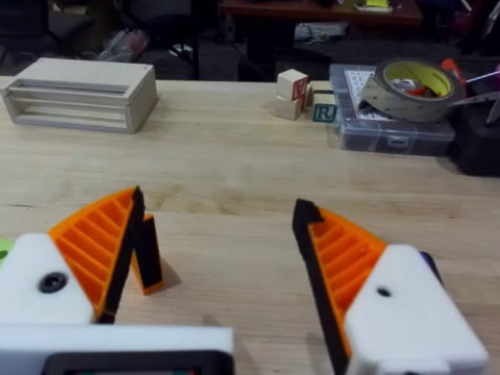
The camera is 284 mm above the work surface.
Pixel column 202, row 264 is 0 mm above the work surface.
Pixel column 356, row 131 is 30 mm above the work surface.
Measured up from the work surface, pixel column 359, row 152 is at 0 mm.
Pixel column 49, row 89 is 41 mm above the work surface.
